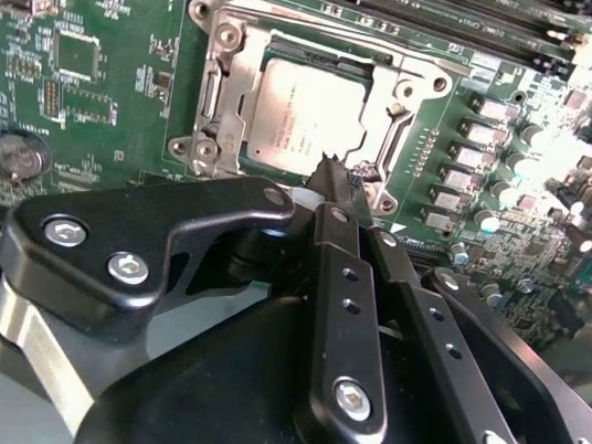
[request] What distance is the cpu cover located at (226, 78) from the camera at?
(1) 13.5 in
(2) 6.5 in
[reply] 2
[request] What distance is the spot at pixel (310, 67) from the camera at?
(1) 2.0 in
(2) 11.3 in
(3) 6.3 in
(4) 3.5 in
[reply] 3
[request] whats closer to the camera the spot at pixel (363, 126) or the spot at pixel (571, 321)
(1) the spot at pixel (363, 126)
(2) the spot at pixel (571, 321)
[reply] 1
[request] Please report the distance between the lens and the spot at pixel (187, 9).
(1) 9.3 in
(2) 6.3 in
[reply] 2
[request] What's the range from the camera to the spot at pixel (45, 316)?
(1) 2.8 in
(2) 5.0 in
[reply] 1
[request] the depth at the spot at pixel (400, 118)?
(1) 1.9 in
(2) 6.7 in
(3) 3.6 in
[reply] 2
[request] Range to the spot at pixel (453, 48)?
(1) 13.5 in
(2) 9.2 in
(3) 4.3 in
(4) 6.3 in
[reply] 4
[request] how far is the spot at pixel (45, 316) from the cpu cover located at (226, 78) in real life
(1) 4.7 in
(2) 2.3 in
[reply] 1
